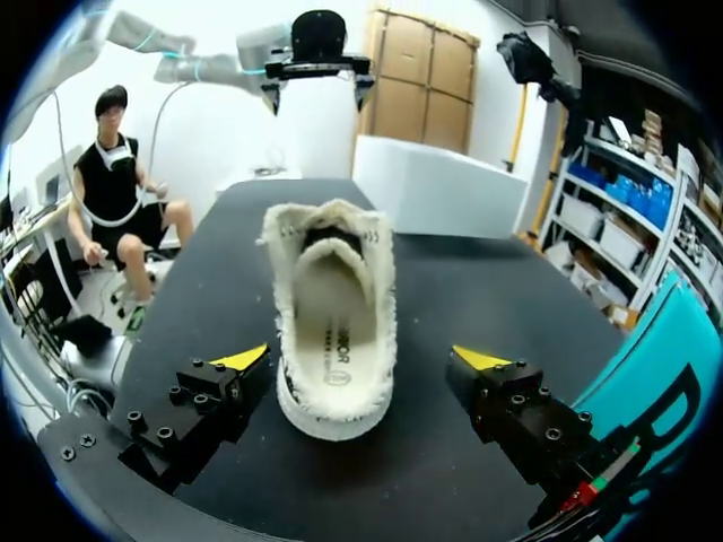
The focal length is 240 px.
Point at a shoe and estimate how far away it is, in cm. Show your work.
Location: (330, 251)
Opposite edges: (277, 325), (394, 316)
Span in pixels = √((394 - 277)² + (325 - 316)²) = 117 px
True span ≈ 7.1 cm
Depth = focal length · true span / span in pixels = 240 · 7.1 / 117 = 14.6 cm
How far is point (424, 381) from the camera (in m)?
0.169
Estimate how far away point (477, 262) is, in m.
0.349
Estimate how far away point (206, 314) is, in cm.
19.4
